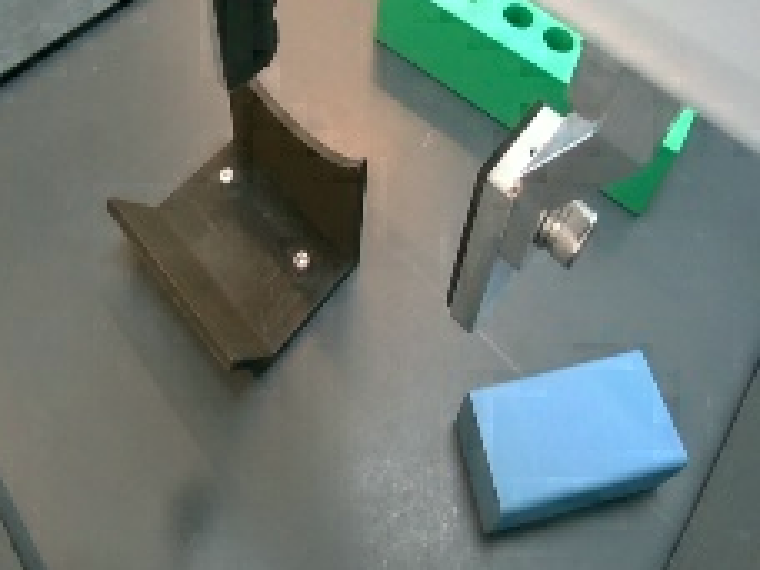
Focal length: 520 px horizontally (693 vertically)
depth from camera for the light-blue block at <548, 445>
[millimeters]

259 millimeters

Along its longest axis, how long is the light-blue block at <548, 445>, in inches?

4.1 inches

